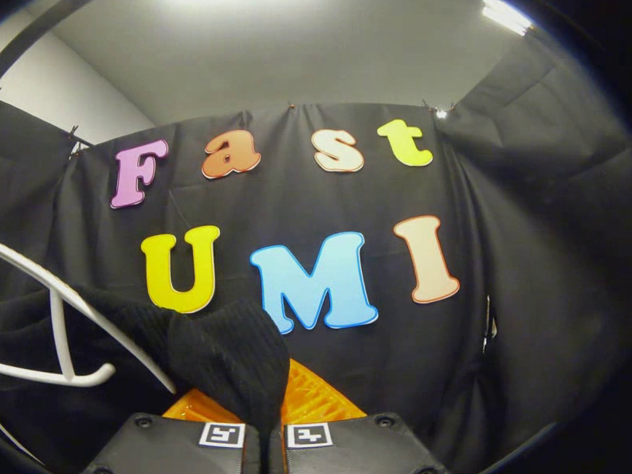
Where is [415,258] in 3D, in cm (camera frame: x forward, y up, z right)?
(72.4, -7.0, 30.2)

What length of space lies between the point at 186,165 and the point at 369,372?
3.402ft

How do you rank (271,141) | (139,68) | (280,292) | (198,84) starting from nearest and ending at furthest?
(280,292) → (271,141) → (139,68) → (198,84)

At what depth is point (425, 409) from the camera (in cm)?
57.9

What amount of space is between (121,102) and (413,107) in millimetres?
2378

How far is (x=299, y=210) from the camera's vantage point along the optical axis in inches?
31.15

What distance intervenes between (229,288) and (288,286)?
17.8 centimetres

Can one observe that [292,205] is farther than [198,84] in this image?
No

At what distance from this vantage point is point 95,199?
2.558ft

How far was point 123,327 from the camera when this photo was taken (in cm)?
11.1

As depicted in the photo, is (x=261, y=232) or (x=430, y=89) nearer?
(x=261, y=232)

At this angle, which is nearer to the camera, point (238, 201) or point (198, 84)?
point (238, 201)

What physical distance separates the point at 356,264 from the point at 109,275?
0.857 metres

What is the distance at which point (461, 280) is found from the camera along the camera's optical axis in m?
0.712

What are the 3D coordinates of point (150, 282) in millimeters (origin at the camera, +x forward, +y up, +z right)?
(701, -172, -541)

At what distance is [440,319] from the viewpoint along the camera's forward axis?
672mm

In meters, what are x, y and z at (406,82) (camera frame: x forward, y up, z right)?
(2.030, 1.749, 1.025)

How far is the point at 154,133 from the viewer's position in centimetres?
92.0

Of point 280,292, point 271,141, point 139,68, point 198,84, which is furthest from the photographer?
point 198,84

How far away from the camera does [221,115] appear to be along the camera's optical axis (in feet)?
3.235

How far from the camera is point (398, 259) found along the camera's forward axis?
0.732 metres

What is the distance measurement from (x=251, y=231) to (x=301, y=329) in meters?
0.366

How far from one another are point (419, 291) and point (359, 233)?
266 millimetres
